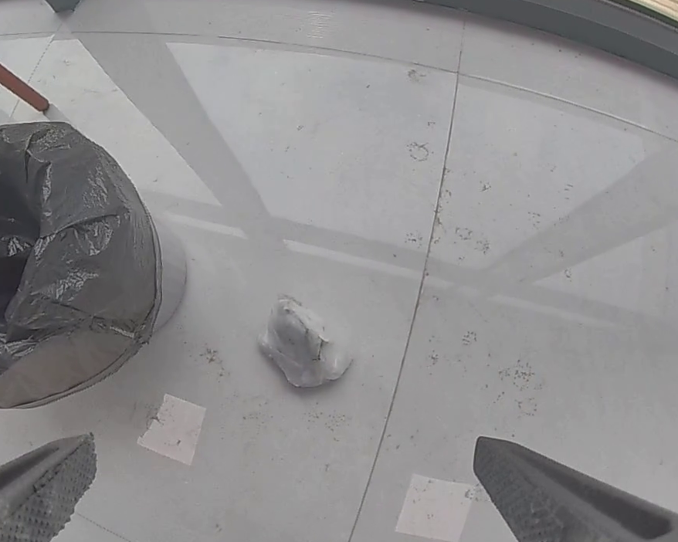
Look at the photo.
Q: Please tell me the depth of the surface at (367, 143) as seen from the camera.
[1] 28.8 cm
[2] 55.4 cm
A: [2]
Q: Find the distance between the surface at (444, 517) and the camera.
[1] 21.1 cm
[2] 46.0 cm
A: [2]
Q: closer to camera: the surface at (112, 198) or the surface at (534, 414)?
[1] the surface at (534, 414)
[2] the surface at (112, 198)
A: [2]
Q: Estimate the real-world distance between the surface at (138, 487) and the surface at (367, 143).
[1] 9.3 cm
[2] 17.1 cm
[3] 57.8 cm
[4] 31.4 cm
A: [3]
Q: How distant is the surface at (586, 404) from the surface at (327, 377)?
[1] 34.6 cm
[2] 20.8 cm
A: [1]
